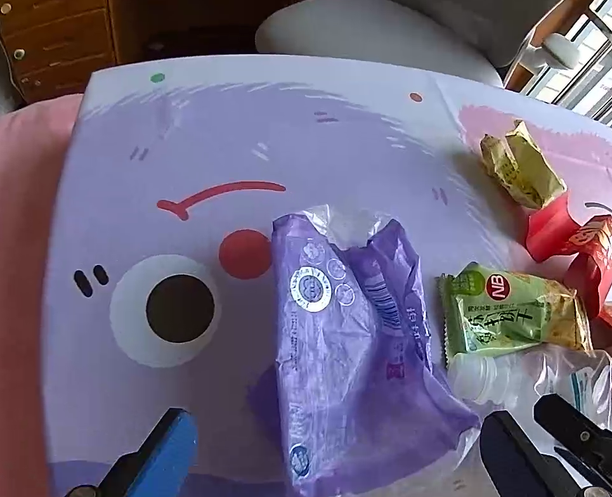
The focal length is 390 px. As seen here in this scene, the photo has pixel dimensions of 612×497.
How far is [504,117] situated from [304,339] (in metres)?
0.406

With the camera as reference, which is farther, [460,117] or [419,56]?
[419,56]

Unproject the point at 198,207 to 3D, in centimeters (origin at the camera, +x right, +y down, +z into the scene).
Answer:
(-8.1, -3.2, 28.9)

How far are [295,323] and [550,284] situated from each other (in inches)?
8.70

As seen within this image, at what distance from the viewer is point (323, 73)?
0.387 meters

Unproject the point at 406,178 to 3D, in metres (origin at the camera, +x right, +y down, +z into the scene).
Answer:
(0.089, -0.065, 0.341)

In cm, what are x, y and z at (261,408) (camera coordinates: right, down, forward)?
(-2.9, 10.0, 23.2)

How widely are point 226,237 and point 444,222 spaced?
0.606 feet

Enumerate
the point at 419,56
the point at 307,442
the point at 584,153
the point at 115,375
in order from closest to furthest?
the point at 307,442
the point at 115,375
the point at 584,153
the point at 419,56

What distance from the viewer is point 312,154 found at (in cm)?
33.1

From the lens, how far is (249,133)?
0.330 m

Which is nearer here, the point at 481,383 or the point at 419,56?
the point at 481,383

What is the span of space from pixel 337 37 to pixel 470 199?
604 mm

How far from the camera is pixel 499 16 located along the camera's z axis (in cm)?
77.4

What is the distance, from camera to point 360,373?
202mm

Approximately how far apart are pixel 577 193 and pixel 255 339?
1.413 feet

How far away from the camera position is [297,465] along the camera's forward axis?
6.62 inches

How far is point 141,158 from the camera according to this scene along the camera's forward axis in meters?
0.301

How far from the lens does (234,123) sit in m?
0.333

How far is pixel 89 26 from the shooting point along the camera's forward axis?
1.006m

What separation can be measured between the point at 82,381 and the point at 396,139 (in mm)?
333

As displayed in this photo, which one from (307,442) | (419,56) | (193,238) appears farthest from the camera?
(419,56)

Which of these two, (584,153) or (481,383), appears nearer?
(481,383)
